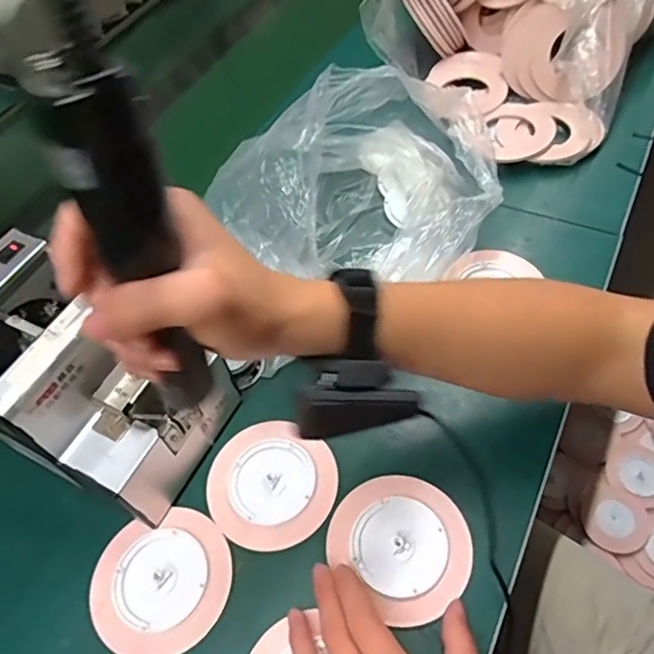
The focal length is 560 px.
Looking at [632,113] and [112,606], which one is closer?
[112,606]

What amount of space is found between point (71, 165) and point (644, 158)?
615mm

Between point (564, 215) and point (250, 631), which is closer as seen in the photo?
point (250, 631)

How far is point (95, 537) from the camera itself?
0.429 meters

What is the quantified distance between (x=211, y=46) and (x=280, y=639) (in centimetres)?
111.2

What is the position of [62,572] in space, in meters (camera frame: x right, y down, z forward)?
(-0.200, 0.186, 0.423)

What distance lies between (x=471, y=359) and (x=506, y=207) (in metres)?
0.284

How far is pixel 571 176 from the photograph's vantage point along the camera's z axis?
0.604 meters

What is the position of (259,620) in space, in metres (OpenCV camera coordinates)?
(-0.047, 0.203, 0.386)

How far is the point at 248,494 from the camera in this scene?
17.09 inches

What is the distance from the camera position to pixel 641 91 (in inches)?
26.89

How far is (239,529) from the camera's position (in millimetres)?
422

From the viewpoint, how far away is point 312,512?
422 mm

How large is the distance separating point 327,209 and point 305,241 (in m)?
0.210

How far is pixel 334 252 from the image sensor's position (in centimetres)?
57.5

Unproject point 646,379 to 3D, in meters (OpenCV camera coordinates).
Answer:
(0.190, 0.031, 0.332)

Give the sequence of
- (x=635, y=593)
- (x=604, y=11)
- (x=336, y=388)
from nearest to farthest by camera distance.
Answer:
1. (x=336, y=388)
2. (x=635, y=593)
3. (x=604, y=11)

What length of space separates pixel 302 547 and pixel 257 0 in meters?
1.182

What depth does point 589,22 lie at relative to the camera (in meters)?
0.626

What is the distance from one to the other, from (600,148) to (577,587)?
460mm

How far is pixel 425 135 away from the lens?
0.583 metres

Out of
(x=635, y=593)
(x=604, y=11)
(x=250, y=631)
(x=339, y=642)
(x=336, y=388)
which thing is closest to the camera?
(x=336, y=388)

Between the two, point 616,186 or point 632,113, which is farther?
point 632,113
